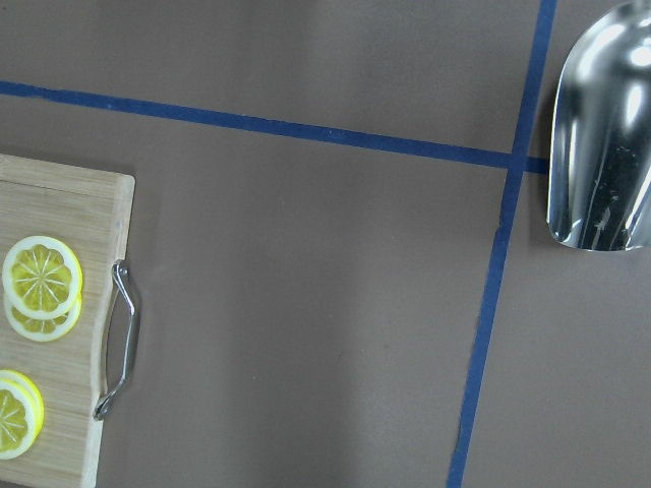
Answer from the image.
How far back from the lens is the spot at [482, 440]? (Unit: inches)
12.6
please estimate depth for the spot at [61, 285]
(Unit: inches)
12.7
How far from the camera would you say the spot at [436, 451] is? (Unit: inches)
12.8
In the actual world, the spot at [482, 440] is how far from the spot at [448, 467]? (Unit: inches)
1.2
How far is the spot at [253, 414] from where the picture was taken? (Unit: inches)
13.3
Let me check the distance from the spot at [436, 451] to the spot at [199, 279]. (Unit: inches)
8.0
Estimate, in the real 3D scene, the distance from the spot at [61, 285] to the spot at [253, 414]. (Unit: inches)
6.3
